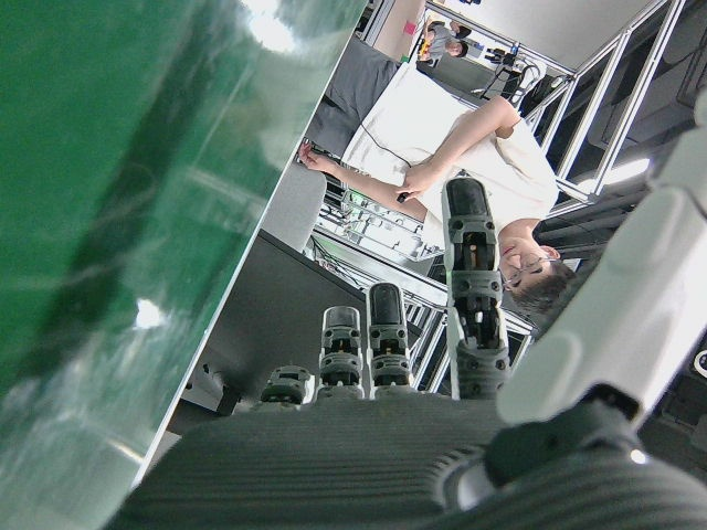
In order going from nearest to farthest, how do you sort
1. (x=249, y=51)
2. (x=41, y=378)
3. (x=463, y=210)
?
(x=41, y=378)
(x=249, y=51)
(x=463, y=210)

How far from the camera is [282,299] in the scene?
52.1 centimetres

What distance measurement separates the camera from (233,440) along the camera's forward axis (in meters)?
0.08

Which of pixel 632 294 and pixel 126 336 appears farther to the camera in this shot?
pixel 126 336

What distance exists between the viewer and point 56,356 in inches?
4.42

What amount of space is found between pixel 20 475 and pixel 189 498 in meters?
0.08

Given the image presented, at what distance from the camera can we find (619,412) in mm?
67

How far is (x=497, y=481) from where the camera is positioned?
0.222 feet

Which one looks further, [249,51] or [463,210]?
[463,210]

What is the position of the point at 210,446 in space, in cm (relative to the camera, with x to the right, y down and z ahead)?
(-2.2, 2.7, 7.9)

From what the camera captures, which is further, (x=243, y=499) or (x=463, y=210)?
(x=463, y=210)

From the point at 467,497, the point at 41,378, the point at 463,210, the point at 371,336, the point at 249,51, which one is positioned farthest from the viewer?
the point at 371,336

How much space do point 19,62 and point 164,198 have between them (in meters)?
0.07

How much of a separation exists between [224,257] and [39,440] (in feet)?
0.41

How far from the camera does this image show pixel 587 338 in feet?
0.24

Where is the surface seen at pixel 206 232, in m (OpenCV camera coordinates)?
(-0.053, -0.013, 0.182)

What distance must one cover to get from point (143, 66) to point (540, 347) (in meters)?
0.08

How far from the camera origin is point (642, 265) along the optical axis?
2.87 inches

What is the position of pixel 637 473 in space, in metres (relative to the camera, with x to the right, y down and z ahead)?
(0.032, 0.023, 0.057)

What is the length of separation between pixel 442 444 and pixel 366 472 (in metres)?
0.01

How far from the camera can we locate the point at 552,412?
70 millimetres

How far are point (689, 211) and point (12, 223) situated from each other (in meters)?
0.10

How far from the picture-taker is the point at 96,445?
0.17m
